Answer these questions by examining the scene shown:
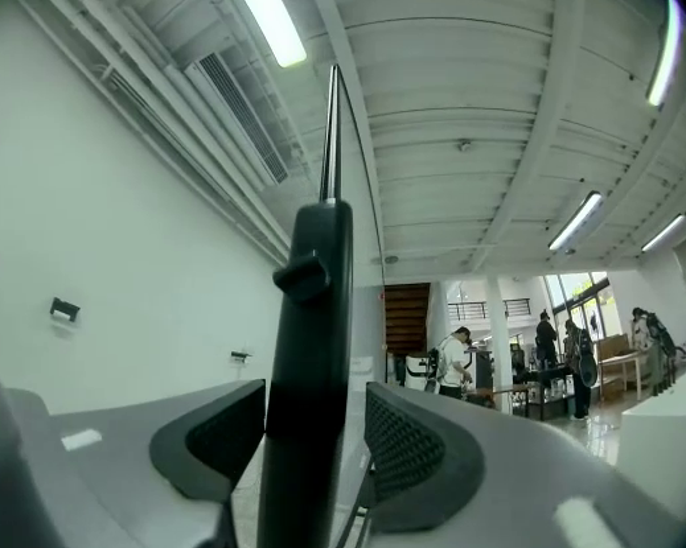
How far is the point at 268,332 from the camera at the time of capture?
2540 millimetres

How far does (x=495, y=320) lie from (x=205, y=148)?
172.12 inches

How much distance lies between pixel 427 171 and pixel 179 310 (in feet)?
8.675

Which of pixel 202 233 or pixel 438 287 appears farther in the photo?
pixel 438 287

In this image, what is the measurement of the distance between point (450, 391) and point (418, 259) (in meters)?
2.113

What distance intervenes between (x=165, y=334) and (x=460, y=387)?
3.234 m

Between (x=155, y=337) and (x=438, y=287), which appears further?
(x=438, y=287)

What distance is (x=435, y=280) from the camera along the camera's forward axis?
346.9cm

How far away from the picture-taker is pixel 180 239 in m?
1.392

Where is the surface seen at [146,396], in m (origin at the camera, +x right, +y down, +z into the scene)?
(-1.406, 0.891, 0.861)

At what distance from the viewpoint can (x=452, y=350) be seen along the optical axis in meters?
2.407

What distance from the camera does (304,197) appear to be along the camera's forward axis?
2.189m

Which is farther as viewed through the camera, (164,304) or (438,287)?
(438,287)

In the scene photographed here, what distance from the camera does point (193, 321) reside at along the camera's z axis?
144.0 centimetres

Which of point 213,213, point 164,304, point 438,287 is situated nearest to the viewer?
point 164,304

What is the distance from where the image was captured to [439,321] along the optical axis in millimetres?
3566

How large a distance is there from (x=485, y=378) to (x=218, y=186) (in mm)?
4669

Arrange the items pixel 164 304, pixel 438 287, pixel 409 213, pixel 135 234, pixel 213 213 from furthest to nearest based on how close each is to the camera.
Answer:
pixel 438 287 → pixel 409 213 → pixel 213 213 → pixel 164 304 → pixel 135 234

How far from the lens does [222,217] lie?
6.378 feet

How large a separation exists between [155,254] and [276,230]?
51.55 inches

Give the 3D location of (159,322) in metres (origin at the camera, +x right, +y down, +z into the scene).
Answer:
(-1.399, 0.363, 1.112)

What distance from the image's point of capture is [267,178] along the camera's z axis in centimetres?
168.0

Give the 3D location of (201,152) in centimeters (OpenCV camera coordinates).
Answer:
(-114.0, -105.2, 127.5)
